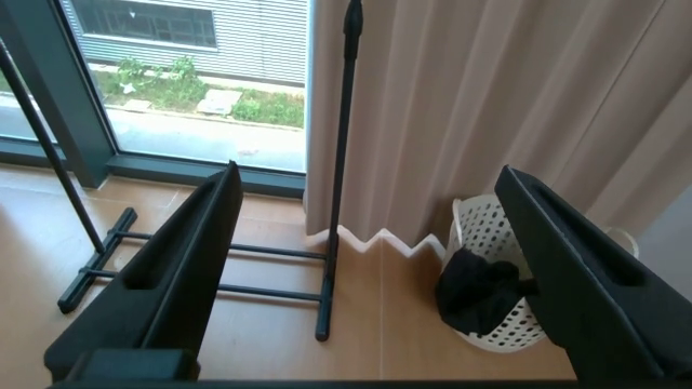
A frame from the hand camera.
Prompt: Tell me the distance between the camera and the spot at (428, 158). Give it in inches. Return JSON.
Response: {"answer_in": 41.4}

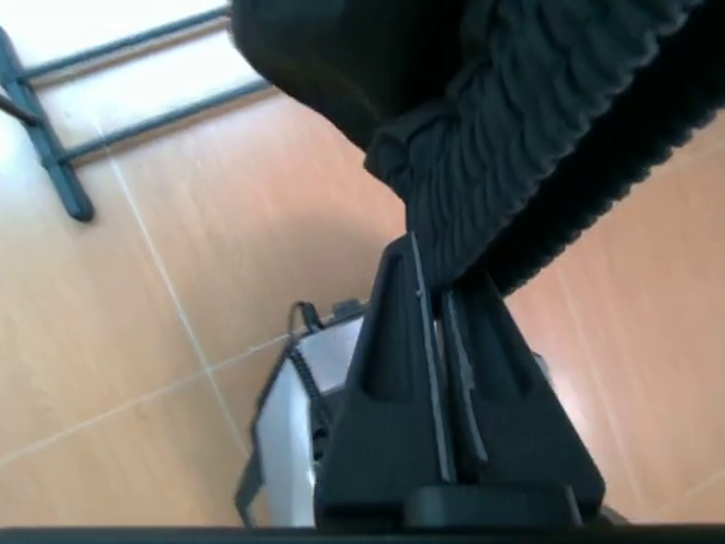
Prompt: Tell me the distance between the camera and the spot at (49, 420). Give it in inches. Return JSON.
Response: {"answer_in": 39.2}

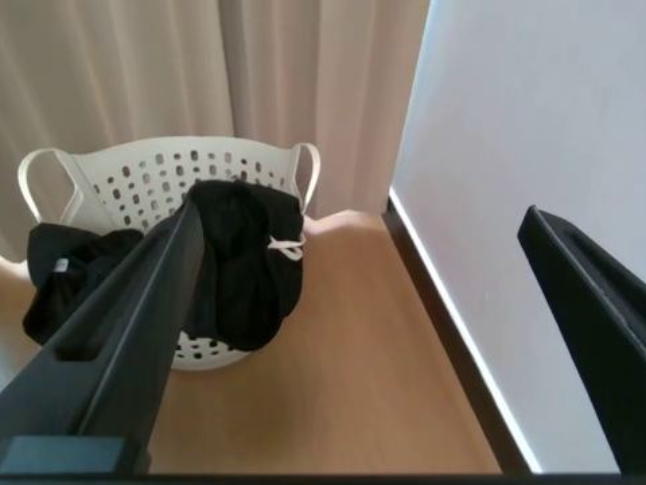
Prompt: Tell me the distance between the camera and the spot at (264, 173). Give it in inches. Return JSON.
Response: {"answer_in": 34.2}

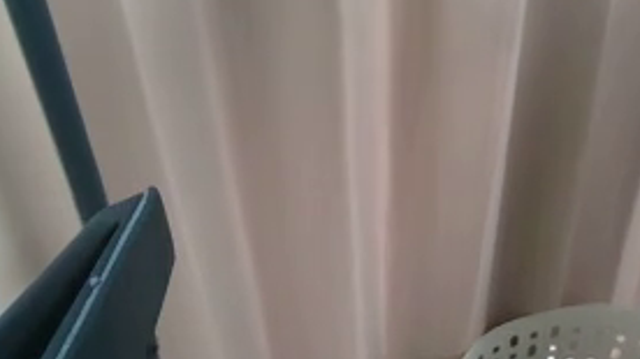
Prompt: Tell me the distance between the camera and the spot at (142, 12). Give it in inches. Return JSON.
Response: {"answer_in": 25.7}

